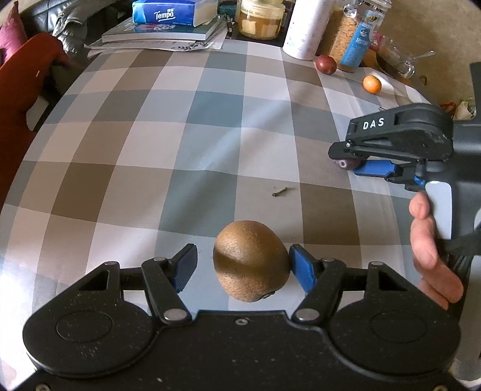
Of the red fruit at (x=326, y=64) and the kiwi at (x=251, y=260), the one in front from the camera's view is the kiwi.
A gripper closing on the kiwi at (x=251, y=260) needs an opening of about 4.4 cm.
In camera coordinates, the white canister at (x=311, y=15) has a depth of 27.5 cm.
